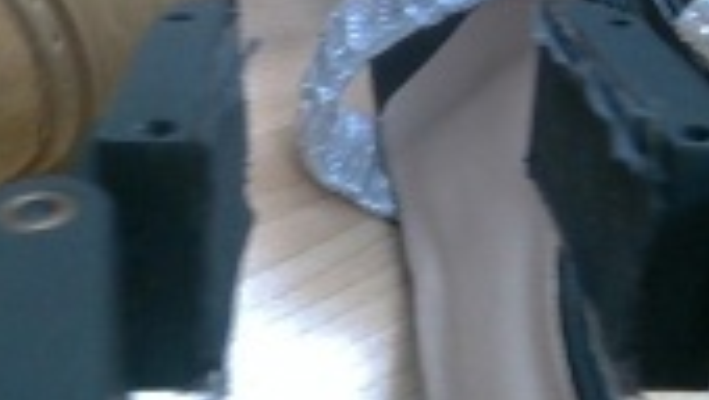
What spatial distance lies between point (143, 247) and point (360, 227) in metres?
0.178

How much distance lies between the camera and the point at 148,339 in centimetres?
8.9

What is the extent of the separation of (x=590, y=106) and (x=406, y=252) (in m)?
0.160

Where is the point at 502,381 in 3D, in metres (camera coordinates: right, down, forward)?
(0.033, 0.040, 0.211)

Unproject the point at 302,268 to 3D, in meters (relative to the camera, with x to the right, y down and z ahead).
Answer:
(-0.014, 0.018, 0.246)

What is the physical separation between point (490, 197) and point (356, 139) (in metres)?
0.048

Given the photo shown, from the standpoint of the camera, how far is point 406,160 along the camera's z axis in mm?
260

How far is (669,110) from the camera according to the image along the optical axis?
0.085 m

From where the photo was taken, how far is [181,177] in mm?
81

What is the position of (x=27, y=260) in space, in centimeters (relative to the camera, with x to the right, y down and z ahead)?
(-2.5, 0.5, 7.1)

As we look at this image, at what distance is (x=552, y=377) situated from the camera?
0.200m

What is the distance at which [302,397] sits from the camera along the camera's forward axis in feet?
0.739

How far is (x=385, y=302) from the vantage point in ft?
0.820

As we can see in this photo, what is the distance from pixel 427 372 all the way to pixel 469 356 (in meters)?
0.014

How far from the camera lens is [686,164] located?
79 millimetres

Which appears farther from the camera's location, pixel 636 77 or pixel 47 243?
pixel 636 77

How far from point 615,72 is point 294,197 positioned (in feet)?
0.563

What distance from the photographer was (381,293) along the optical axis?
25.1 centimetres

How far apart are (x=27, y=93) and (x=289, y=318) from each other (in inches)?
3.64
